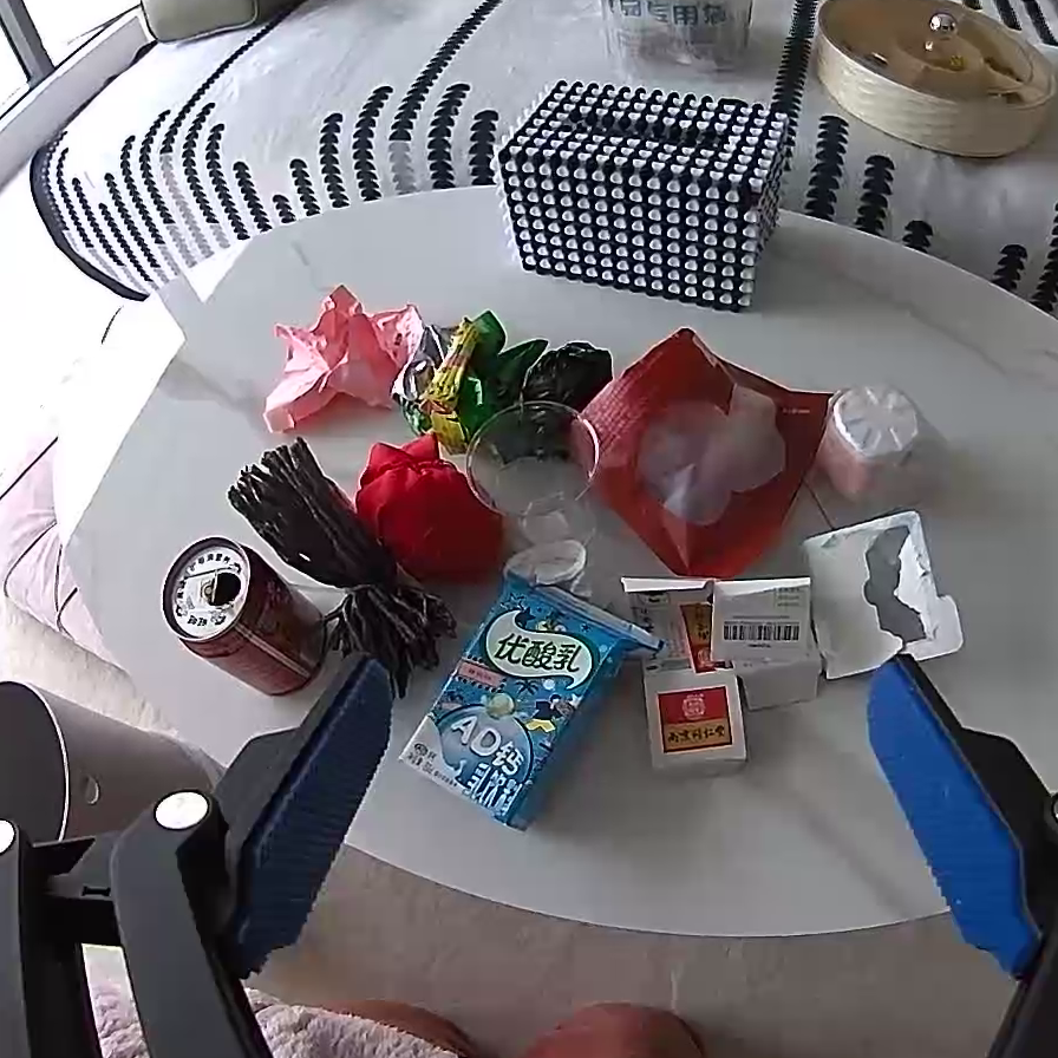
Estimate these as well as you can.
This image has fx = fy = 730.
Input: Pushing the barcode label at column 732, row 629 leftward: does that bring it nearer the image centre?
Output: yes
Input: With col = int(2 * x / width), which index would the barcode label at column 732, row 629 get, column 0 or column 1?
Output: column 1
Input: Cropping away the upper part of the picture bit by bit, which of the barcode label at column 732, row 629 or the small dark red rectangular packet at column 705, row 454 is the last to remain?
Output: the barcode label
